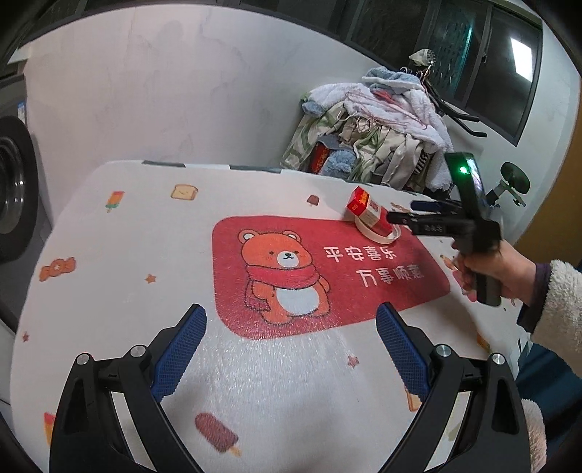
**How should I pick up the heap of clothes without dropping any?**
Scoop it from underneath with both arms and hold it close so loose pieces don't slip off.

**From where the camera is, is the surface at (291,224) the more distant one compared to the red bear panel at (284,277)?**
yes

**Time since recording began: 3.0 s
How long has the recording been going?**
3.0 s

**From the camera, how far is the table at (128,255)? A rough figure will do.**
Roughly 20 centimetres from the viewpoint.

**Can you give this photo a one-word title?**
Tabletop

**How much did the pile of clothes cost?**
The photo can't tell me what the clothes cost.

